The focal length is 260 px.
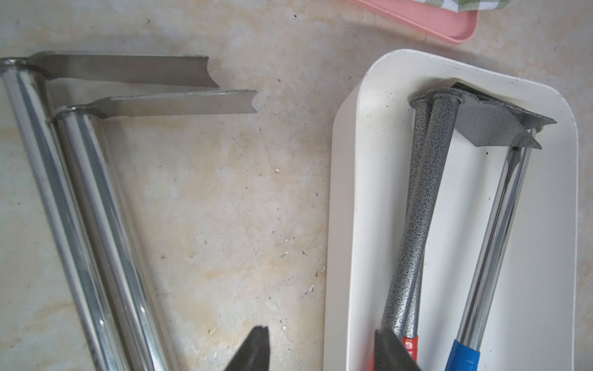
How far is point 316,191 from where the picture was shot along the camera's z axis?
0.872ft

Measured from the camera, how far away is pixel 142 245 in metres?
0.23

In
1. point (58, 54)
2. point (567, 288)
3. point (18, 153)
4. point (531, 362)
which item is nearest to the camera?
point (58, 54)

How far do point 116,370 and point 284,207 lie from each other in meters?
0.17

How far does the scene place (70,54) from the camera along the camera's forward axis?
183 mm

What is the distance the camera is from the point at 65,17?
0.704 ft

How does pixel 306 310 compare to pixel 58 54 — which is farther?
pixel 306 310

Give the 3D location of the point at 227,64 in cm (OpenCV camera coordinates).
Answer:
(-6.2, -10.5, 24.4)

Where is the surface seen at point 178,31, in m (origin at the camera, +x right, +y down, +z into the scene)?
(-0.103, -0.127, 0.234)

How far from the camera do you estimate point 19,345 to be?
208 mm

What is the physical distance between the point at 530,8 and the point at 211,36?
1.416 ft

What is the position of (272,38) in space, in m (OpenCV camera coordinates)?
(-0.022, -0.133, 0.254)

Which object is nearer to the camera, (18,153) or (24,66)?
(24,66)

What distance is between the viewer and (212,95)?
211mm

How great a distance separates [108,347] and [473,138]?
15.48 inches

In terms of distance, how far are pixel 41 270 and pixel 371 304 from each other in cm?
28.3

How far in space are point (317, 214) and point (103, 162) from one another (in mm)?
181

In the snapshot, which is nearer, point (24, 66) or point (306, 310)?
point (24, 66)

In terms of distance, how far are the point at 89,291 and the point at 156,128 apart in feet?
0.41

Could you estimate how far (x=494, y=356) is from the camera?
1.003ft

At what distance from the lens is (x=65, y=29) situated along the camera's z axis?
21.5 cm

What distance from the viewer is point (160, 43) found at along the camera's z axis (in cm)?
23.1

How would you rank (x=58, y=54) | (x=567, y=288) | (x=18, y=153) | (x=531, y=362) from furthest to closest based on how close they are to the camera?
(x=531, y=362), (x=567, y=288), (x=18, y=153), (x=58, y=54)
